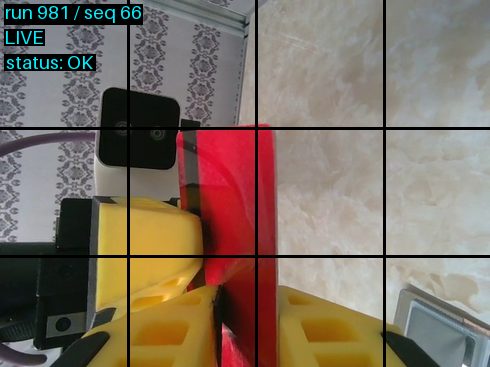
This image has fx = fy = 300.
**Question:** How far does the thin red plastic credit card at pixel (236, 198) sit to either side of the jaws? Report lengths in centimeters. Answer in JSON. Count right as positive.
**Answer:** {"right_cm": -0.3}

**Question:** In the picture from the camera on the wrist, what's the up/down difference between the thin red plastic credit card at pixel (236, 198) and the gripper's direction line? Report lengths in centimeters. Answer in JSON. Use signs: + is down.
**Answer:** {"down_cm": -3.5}

